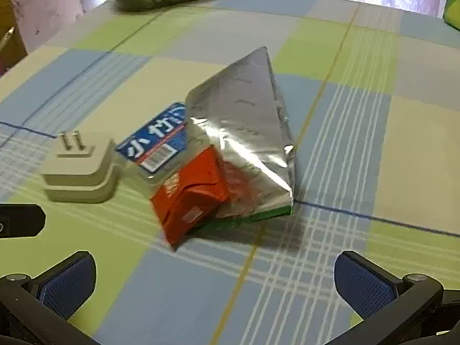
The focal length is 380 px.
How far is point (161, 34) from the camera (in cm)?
51.9
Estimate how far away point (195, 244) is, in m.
0.26
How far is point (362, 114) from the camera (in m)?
0.35
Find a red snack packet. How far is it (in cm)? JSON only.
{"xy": [193, 191], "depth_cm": 24.6}
